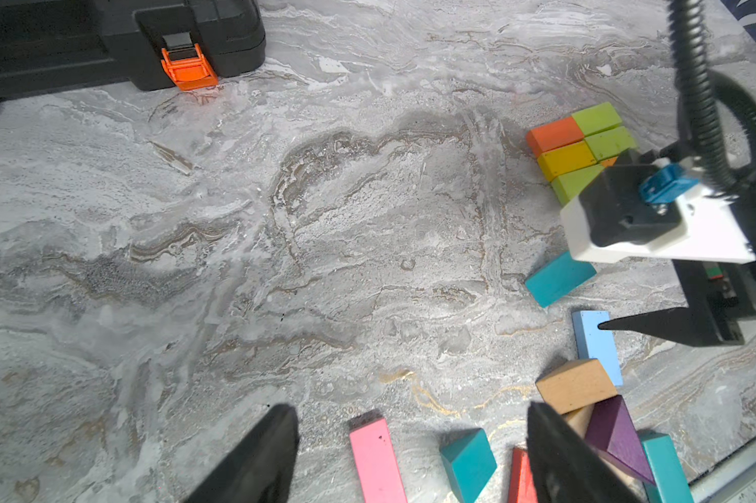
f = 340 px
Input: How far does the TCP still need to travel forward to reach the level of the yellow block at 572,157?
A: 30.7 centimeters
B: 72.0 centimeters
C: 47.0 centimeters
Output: A
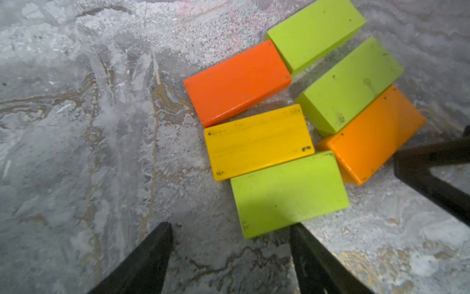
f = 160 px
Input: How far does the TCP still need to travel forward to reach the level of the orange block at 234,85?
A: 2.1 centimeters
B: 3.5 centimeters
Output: B
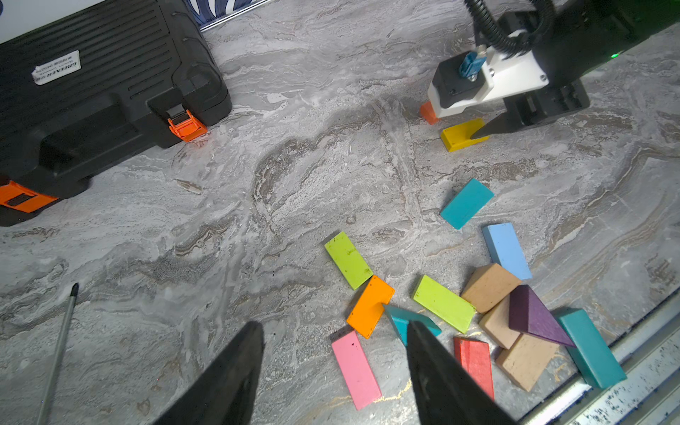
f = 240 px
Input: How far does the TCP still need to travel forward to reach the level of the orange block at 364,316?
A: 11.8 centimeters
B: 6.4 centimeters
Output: A
